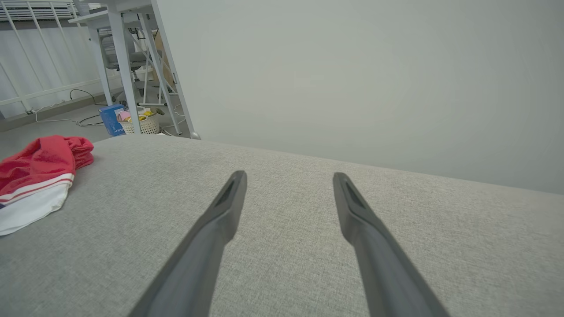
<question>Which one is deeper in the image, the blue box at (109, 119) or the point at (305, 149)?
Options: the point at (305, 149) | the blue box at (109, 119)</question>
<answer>the blue box at (109, 119)</answer>
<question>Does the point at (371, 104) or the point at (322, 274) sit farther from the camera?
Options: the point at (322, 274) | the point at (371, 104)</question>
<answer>the point at (371, 104)</answer>
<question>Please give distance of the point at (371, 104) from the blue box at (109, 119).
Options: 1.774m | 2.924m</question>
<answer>1.774m</answer>
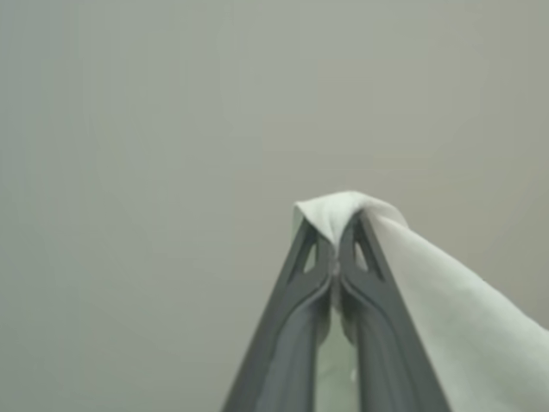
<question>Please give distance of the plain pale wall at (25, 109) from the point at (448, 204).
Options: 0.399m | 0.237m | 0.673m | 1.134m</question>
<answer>0.399m</answer>
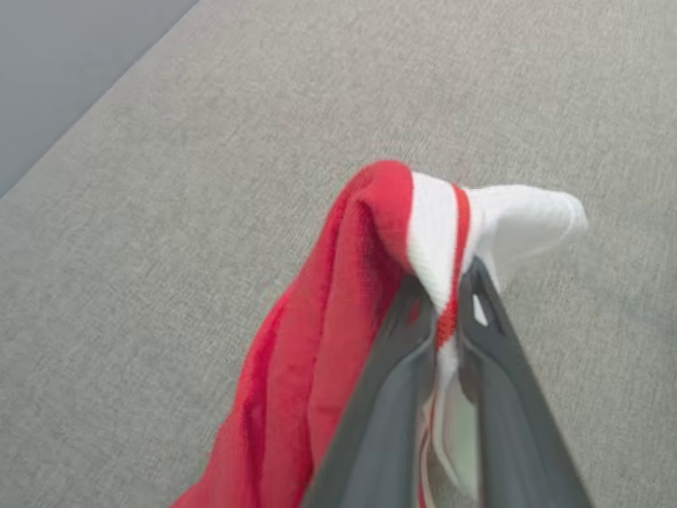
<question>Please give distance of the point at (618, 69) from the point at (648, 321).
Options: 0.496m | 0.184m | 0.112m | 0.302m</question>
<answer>0.184m</answer>
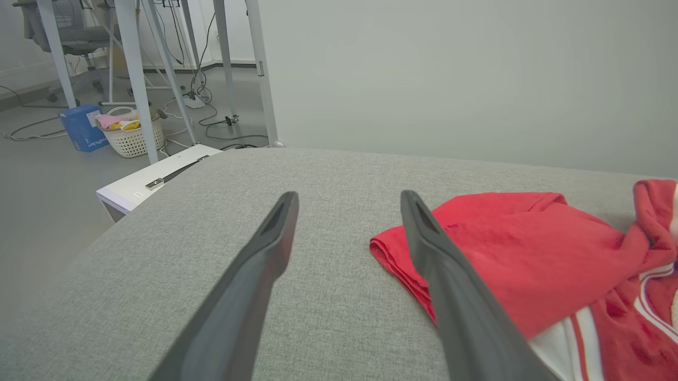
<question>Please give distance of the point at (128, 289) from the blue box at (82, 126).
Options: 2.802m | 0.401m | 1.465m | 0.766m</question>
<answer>1.465m</answer>
